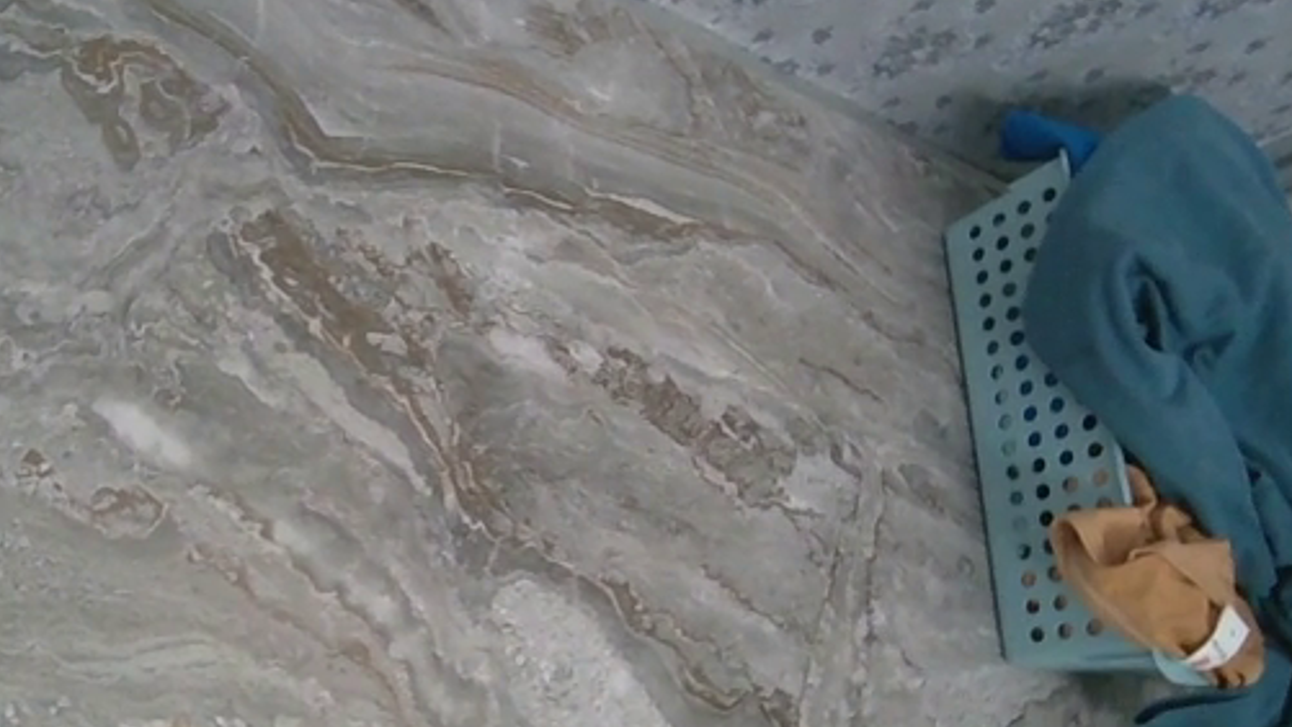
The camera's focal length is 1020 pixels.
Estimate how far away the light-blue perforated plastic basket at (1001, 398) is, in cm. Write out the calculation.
Real span: about 6.6 cm
Edges: (971, 435), (1088, 417)
Apparent span = sqrt((1088 - 971)^2 + (435 - 417)^2) = 118 px
Distance = focal length * real span / apparent span = 1020 * 6.6 / 118 = 57.1 cm
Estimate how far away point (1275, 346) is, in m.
0.51
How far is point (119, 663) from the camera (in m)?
0.29
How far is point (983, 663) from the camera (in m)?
0.54
